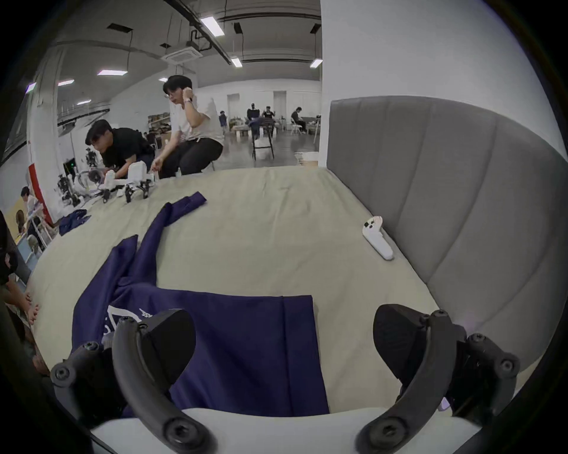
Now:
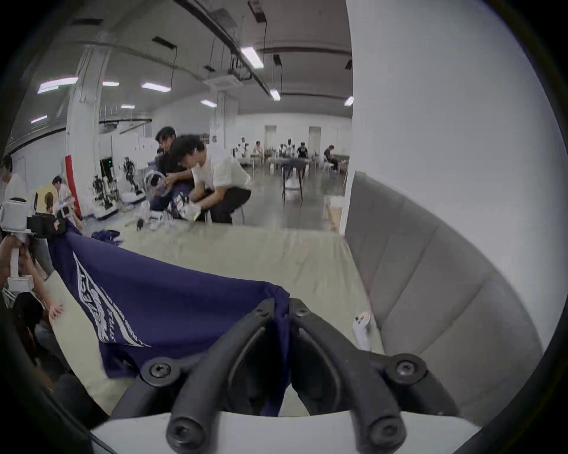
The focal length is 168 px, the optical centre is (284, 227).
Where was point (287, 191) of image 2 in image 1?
[257, 150]
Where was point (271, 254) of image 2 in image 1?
[251, 186]
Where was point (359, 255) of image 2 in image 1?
[348, 174]
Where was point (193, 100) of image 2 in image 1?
[151, 80]
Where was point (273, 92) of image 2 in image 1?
[234, 60]
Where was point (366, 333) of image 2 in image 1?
[383, 237]
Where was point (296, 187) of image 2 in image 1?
[266, 145]
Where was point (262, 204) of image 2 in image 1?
[232, 168]
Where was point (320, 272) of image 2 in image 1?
[309, 194]
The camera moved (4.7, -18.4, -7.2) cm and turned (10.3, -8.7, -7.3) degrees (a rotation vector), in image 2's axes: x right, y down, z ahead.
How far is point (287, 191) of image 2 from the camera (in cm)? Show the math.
Match in image 1: (257, 150)
Lens distortion: too large to triangulate
Estimated depth ~ 313.1 cm
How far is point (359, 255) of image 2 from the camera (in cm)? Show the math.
Match in image 1: (348, 174)
Lens distortion: too large to triangulate
Estimated depth ~ 68.5 cm
